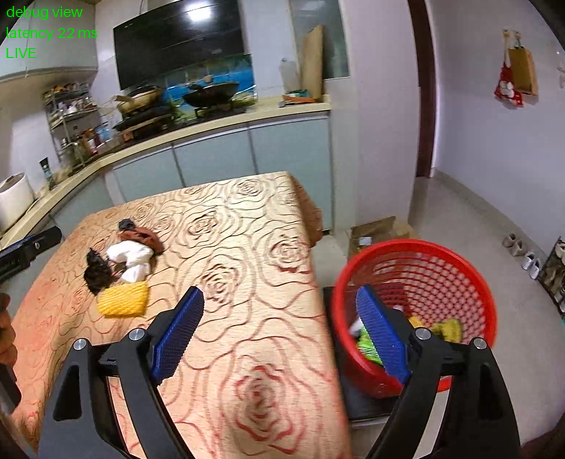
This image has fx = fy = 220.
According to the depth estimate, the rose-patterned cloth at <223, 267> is 275mm from the camera.
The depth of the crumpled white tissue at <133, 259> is 258mm.
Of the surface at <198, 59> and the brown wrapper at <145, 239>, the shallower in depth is the brown wrapper at <145, 239>.
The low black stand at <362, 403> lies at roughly 255mm from the camera.
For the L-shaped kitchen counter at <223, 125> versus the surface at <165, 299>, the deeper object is the L-shaped kitchen counter at <223, 125>.
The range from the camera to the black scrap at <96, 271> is 246mm.
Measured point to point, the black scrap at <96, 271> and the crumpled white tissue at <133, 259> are 77mm apart.
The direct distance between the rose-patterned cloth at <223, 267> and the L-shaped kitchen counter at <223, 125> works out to 826mm.
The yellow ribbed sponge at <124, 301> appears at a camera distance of 217mm.
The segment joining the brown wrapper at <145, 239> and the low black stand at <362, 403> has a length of 416mm.
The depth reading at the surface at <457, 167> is 1561mm.
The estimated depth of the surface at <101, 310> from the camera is 207mm.
